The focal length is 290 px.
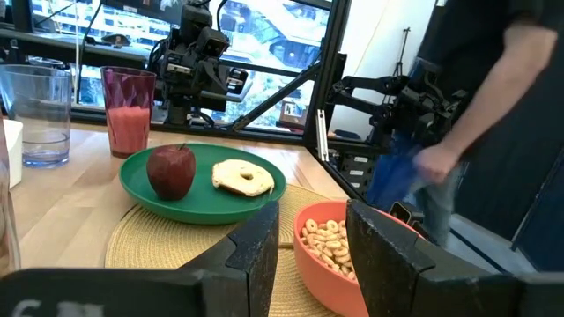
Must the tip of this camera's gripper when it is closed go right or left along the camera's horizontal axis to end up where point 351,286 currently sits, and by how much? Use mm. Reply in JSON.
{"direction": "right", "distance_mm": 46}

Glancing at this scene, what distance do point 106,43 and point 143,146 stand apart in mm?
712

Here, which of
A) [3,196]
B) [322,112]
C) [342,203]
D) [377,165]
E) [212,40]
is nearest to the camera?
[3,196]

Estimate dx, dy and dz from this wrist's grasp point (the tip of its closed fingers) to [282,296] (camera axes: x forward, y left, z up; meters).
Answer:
(0.189, 0.012, -0.123)

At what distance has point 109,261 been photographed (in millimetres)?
297

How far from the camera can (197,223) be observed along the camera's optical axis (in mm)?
359

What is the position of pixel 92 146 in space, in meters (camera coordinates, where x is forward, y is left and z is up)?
(0.558, 0.378, 0.029)

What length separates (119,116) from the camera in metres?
0.503

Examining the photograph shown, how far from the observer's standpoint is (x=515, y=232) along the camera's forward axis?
2.343m

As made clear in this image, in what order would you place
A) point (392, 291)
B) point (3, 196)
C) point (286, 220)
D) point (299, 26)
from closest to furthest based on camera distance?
point (392, 291)
point (3, 196)
point (286, 220)
point (299, 26)

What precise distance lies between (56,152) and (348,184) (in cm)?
53.9

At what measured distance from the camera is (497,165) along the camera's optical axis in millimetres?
2458

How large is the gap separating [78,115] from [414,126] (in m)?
0.887

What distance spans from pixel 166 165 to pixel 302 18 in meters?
3.526

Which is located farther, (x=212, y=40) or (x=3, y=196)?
(x=212, y=40)

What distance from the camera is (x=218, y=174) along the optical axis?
464 mm

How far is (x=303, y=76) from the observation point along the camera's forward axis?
76.6 cm

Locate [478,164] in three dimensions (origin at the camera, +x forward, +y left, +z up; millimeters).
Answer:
(2616, -1791, -25)

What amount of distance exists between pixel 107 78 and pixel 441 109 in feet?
2.607

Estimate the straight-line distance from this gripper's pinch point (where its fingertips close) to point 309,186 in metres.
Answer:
0.474

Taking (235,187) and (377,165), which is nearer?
(235,187)

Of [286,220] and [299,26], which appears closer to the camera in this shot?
[286,220]

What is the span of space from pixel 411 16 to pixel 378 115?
10.541 ft

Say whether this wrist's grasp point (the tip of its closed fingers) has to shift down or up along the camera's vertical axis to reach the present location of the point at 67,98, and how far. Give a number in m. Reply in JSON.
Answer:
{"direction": "up", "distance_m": 0.120}

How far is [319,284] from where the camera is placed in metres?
0.266

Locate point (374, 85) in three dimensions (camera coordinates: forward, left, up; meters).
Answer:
(0.818, -0.260, 0.218)

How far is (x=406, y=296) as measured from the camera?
6.2cm
